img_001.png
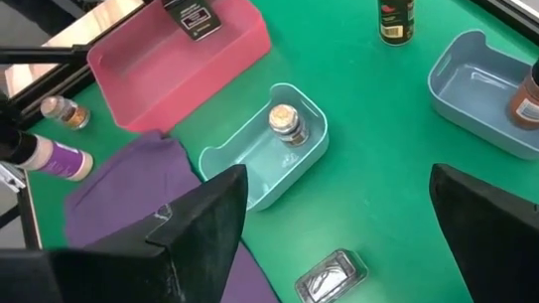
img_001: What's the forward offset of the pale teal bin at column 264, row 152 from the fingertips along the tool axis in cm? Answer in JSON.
{"result_cm": 30.5}

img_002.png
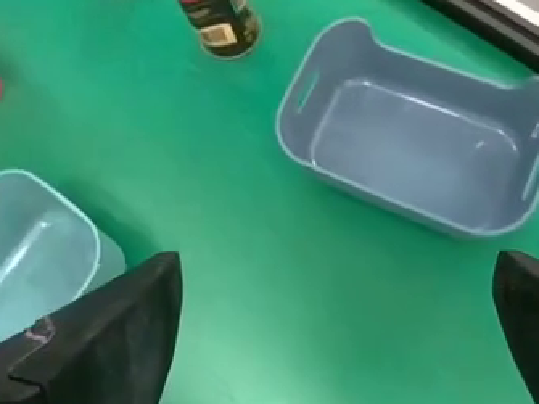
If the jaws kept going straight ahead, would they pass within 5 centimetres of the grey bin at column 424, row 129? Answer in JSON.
{"result": false}

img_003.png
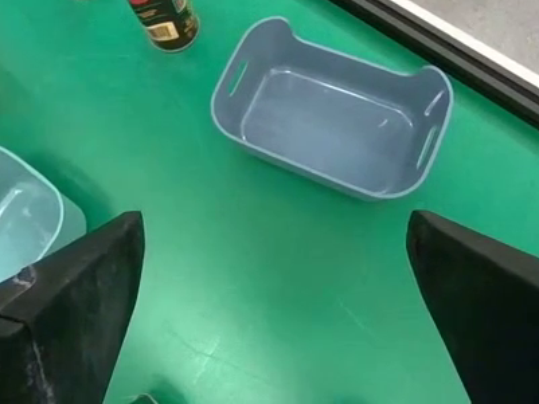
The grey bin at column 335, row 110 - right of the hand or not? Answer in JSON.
{"result": true}

